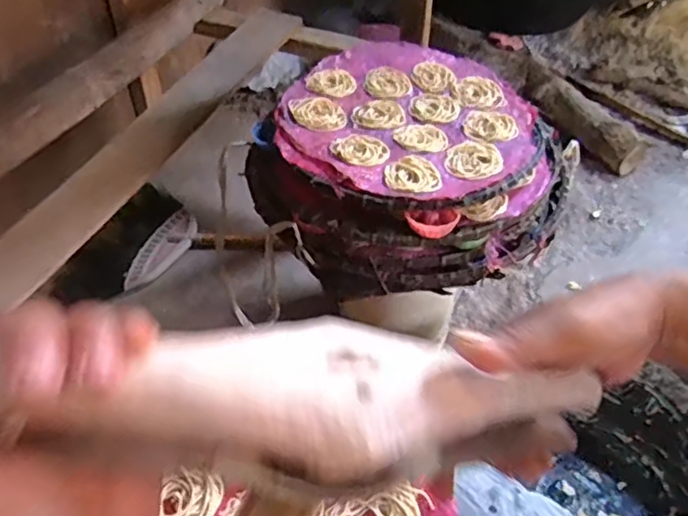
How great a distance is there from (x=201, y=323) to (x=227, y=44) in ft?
1.609

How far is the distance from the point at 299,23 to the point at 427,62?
0.365 m

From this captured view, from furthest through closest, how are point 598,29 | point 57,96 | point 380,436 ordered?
point 598,29, point 57,96, point 380,436

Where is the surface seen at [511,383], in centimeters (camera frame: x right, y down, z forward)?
(8.0, 6.0, 28.6)

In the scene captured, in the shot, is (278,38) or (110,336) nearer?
(110,336)

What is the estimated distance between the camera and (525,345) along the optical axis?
0.870ft

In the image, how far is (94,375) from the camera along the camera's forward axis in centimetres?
19.8

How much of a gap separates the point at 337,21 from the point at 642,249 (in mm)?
1031

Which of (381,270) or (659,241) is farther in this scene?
(659,241)

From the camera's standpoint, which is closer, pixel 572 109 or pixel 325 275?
pixel 325 275

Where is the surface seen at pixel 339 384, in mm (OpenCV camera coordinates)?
(-2, 50, 240)

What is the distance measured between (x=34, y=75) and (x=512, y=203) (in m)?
0.912

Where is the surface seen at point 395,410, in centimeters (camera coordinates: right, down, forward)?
(2.1, 6.1, 24.3)

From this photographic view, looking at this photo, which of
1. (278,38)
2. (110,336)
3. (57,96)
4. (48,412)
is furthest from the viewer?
(278,38)

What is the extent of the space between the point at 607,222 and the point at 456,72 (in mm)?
599

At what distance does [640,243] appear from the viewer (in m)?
1.228

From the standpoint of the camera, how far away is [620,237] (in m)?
1.257

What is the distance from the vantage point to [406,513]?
0.456 m

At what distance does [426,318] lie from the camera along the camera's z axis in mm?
1055

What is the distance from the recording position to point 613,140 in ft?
4.629

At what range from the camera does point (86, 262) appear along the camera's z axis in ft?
4.024

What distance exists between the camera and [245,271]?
3.910ft
